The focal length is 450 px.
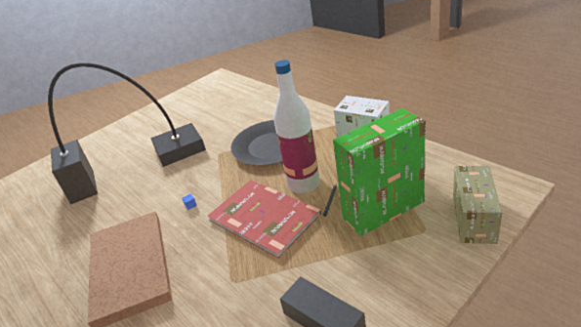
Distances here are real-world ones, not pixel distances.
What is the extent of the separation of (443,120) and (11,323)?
222.3 cm

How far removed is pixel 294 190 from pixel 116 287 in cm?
40.9

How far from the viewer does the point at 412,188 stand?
0.885 meters

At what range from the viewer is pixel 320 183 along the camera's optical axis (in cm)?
102.8

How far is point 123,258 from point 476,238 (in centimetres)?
67.5

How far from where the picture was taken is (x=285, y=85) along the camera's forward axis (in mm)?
873

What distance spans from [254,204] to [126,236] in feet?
0.904

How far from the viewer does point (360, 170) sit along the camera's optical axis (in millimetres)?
788

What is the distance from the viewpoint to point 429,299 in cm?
74.7

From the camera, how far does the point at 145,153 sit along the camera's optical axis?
1.250 metres

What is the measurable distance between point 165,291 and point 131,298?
62mm

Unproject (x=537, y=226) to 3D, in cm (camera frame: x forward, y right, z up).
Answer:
(180.6, 99.0, -25.4)

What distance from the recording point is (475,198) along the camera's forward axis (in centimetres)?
80.3

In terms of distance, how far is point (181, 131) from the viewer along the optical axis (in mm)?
1242

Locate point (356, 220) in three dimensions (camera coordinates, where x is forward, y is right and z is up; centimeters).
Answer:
(86.2, 12.7, -10.8)

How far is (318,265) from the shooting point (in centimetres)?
83.8

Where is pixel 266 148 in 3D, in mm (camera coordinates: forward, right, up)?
(1167, -64, 39)
